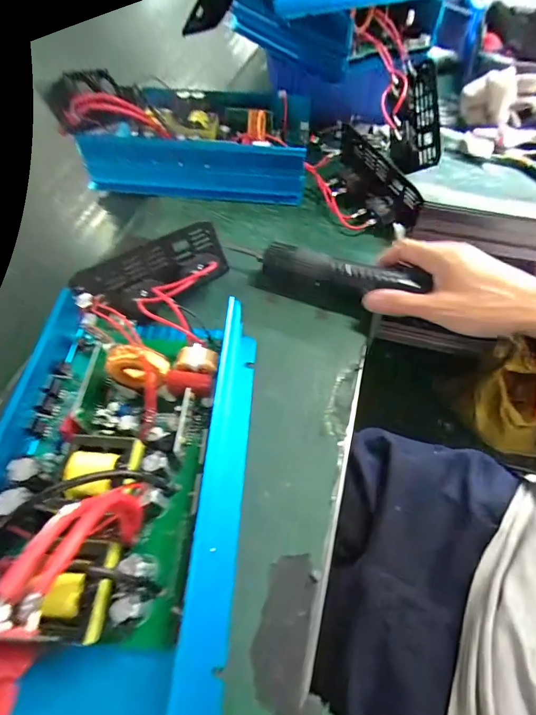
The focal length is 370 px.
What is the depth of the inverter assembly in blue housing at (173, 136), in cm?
44.3
